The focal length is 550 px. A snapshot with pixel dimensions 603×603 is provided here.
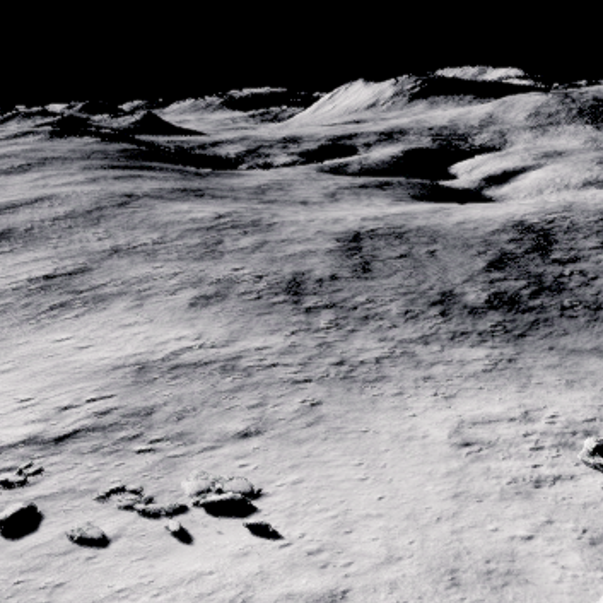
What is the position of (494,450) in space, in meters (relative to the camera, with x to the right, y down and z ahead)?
(6.76, 5.44, 20.52)

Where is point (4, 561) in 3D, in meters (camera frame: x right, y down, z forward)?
(-7.04, 6.15, 11.42)

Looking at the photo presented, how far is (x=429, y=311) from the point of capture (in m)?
42.1

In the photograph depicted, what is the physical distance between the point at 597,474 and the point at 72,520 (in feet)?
53.9

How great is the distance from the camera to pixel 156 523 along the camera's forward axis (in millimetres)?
13649

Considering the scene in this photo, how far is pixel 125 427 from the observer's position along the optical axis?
68.3 feet

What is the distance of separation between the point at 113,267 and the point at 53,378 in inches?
1065

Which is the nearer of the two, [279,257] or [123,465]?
[123,465]

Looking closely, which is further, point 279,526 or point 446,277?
point 446,277

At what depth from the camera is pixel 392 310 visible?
4194 cm

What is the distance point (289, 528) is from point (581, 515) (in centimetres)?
799

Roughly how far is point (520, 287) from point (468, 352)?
15.4 meters

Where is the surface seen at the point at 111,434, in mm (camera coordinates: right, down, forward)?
(-7467, 5233, 20163)

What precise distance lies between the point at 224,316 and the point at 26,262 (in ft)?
97.2

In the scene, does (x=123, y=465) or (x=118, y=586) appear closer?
(x=118, y=586)

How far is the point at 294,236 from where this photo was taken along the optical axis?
61.4 meters

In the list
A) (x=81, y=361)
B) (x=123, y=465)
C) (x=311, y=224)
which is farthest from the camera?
(x=311, y=224)

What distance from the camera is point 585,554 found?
1339 cm

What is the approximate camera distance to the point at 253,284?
46.3m

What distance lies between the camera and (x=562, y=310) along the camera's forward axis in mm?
43757

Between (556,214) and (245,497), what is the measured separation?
65296 millimetres

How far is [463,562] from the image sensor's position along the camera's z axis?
41.1 feet

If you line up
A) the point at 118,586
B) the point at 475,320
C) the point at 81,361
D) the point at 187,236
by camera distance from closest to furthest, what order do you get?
the point at 118,586 → the point at 81,361 → the point at 475,320 → the point at 187,236
